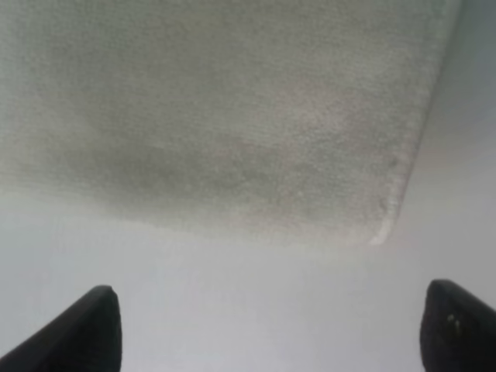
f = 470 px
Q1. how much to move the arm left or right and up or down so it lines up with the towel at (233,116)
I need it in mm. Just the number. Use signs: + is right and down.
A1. (-9, -40)

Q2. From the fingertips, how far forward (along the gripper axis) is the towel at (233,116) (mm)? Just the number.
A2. 39

